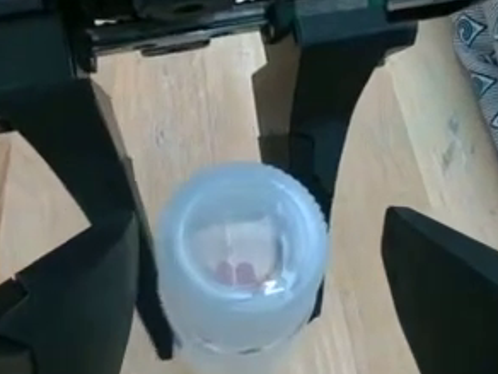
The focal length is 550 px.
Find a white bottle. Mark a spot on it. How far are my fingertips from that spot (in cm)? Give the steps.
Where the fingertips would meet: pixel (258, 231), depth ≈ 10.9 cm
White bottle: pixel (243, 227), depth ≈ 10.3 cm
Forward = object depth - fingertip depth = 10.3 - 10.9 = -0.6 cm
Right of the fingertips ≈ -0.3 cm
Down from the fingertips ≈ -0.2 cm
Total distance = sqrt(forward^2 + right^2 + down^2) = sqrt((-0.6)^2 + (-0.3)^2 + (-0.2)^2) = 0.7 cm
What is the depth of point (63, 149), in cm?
12.4
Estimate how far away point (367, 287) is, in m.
0.222
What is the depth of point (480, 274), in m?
0.074
